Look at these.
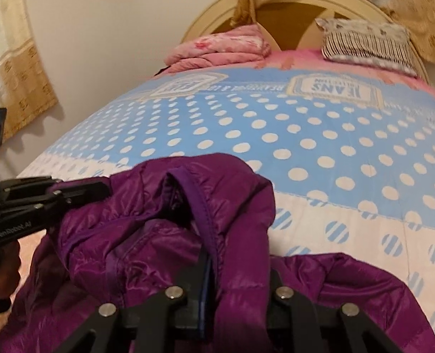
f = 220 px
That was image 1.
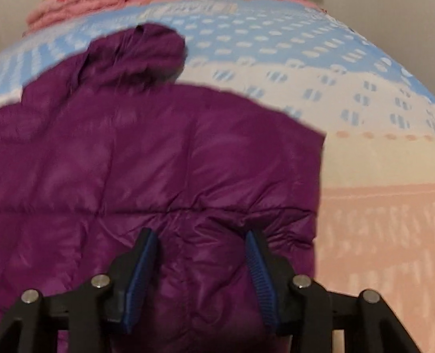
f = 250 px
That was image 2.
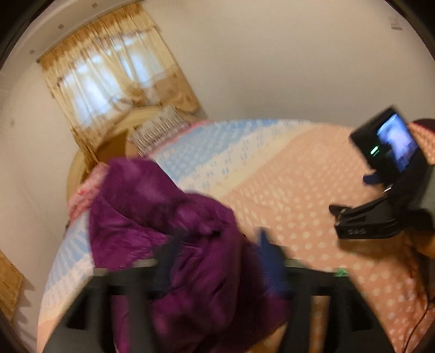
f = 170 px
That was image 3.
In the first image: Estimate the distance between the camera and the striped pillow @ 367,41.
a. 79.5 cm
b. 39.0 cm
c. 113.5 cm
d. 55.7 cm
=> a
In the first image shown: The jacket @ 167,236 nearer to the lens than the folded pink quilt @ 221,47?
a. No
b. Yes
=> b
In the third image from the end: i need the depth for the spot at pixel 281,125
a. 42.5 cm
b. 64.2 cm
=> a
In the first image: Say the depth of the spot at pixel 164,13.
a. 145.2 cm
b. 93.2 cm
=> a
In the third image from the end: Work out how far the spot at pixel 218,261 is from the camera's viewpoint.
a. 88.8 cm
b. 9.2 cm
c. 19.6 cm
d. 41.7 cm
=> b
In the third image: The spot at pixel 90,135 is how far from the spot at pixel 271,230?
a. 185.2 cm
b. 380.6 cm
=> a
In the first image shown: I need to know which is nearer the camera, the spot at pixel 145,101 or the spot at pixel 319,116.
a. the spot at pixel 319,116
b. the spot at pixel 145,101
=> a
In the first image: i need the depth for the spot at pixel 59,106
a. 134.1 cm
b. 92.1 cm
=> a
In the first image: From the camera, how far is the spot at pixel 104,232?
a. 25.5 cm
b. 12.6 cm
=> b
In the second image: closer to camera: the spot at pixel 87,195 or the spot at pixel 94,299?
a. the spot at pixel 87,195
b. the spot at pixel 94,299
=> b
